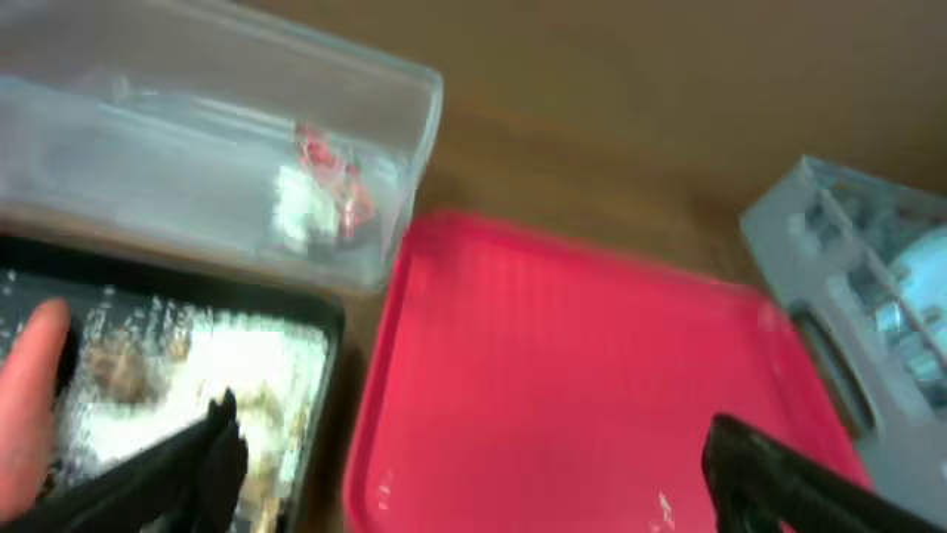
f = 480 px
[request] Quick sanity check: is the black tray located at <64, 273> closer than 20cm to the end effector tips?
[reply] Nope
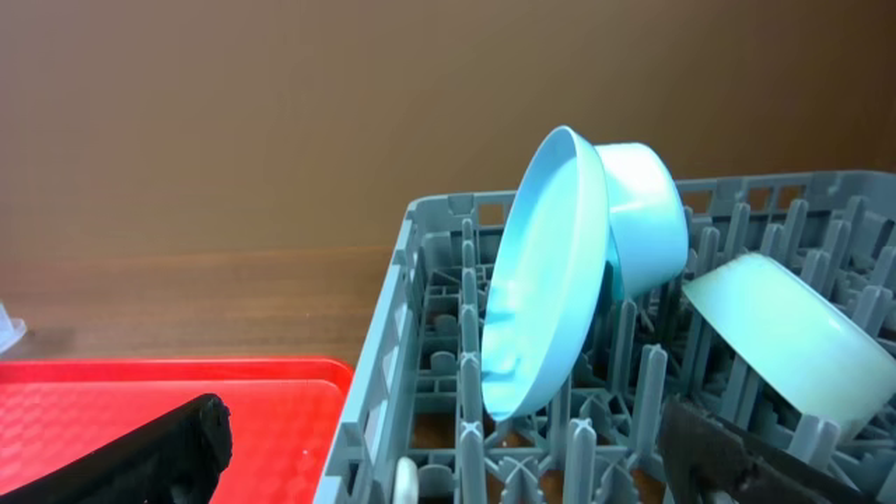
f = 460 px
[request] Quick sanity check: is the light blue plate located at <552, 254> closer than 40cm to the end effector tips?
[reply] Yep
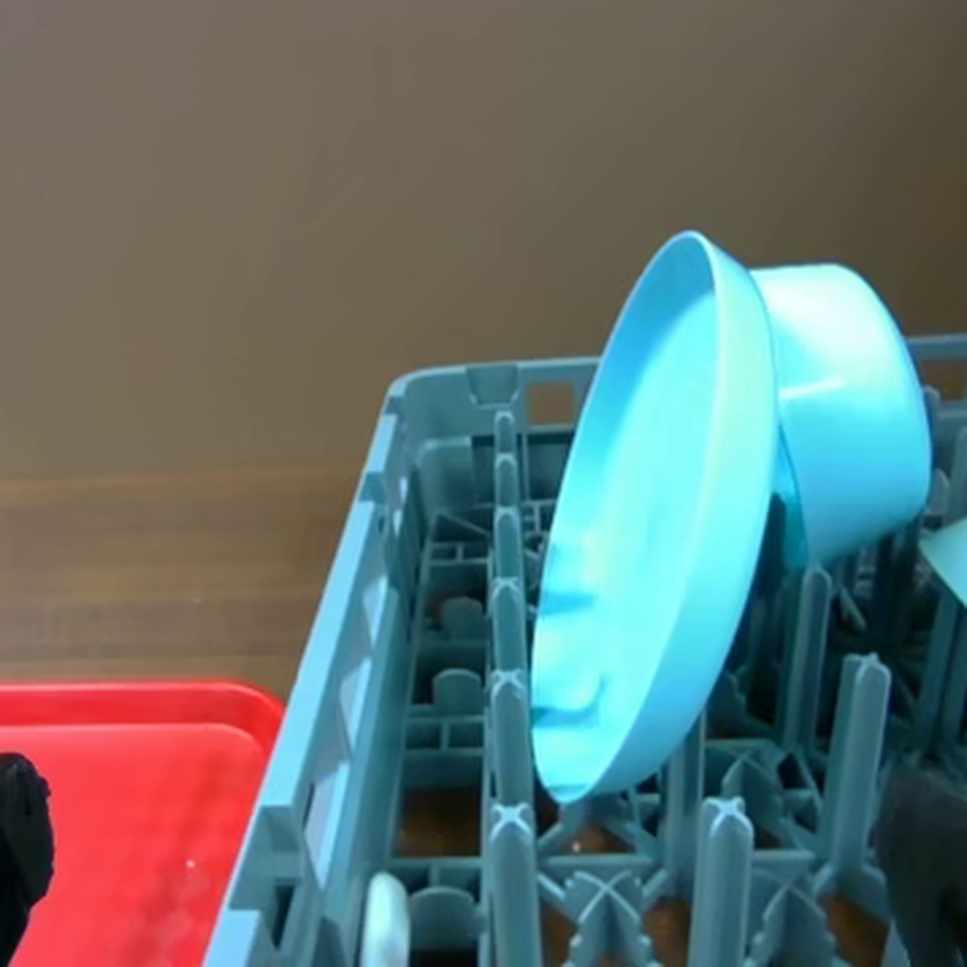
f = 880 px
[request] Quick sanity check: is the pegged grey dishwasher rack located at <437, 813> closer than 42cm to the end effector tips?
[reply] Yep
